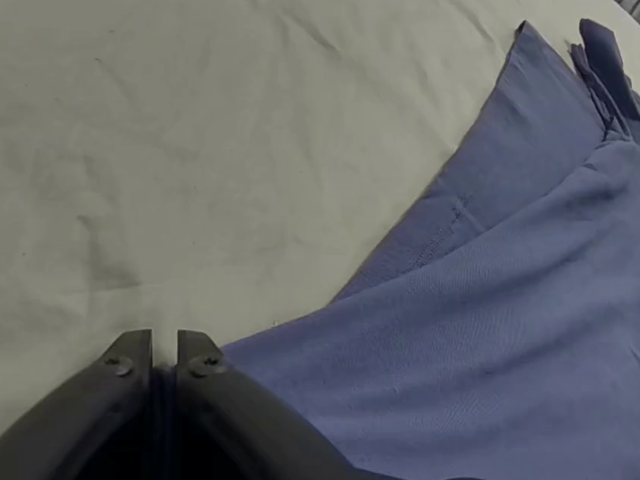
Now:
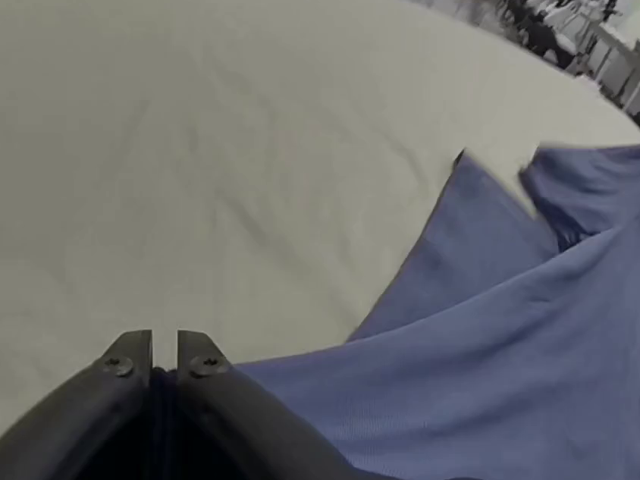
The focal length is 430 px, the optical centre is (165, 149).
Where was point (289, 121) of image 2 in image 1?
out of view
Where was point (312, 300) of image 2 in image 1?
[386, 128]
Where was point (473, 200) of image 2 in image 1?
[532, 69]
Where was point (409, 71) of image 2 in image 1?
out of view
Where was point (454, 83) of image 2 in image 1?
out of view
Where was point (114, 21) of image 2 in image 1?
out of view
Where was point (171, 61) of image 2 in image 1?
out of view
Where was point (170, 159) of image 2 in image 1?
out of view
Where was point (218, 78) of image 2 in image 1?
out of view
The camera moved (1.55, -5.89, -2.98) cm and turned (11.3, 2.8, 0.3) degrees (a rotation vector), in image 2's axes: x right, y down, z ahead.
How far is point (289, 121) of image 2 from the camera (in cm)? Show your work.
In image 1: out of view, so can't triangulate
Depth by eye ≈ 36.3 cm
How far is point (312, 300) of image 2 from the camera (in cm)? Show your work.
In image 1: (386, 128)
Lens distortion: too large to triangulate
Depth by eye ≈ 22.9 cm
